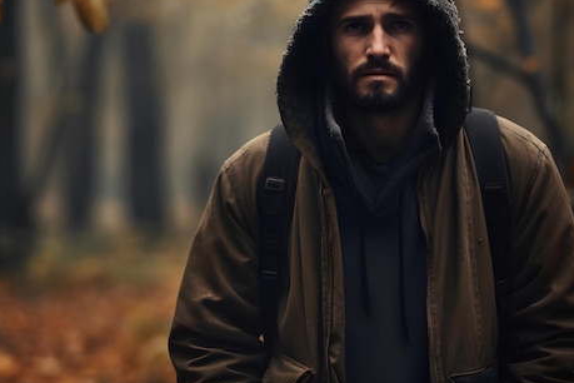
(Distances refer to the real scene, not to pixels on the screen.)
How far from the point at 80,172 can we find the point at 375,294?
73.6ft

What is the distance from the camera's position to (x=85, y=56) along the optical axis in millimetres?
22258

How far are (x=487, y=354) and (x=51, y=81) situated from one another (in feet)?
83.7

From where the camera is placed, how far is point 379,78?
10.1 feet

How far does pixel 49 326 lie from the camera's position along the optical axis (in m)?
12.6

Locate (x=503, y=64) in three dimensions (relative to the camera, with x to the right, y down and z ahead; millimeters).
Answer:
(1655, -972, 8164)

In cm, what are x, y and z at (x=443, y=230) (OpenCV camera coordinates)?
(44, 11, 303)

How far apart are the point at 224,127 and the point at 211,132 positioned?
9.70ft

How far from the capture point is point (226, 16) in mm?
31357

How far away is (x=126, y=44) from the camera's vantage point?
24.6 m

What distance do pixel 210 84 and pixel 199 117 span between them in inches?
213

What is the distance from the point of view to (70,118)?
24.7 meters

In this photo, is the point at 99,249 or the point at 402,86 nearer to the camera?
the point at 402,86

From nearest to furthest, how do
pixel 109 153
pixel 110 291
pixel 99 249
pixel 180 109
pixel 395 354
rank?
pixel 395 354 < pixel 110 291 < pixel 99 249 < pixel 180 109 < pixel 109 153

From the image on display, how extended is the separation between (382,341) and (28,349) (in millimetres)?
7992

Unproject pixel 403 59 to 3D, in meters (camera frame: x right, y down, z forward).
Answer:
(0.34, -0.39, 3.11)

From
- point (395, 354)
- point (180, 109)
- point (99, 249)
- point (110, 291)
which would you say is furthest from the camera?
point (180, 109)

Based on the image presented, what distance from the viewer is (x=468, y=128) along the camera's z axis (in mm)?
3161

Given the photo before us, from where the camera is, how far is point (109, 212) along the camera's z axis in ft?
162

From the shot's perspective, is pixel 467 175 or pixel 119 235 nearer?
pixel 467 175

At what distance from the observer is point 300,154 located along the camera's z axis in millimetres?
3235

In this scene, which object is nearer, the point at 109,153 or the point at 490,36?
the point at 490,36

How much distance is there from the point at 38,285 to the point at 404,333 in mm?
14056
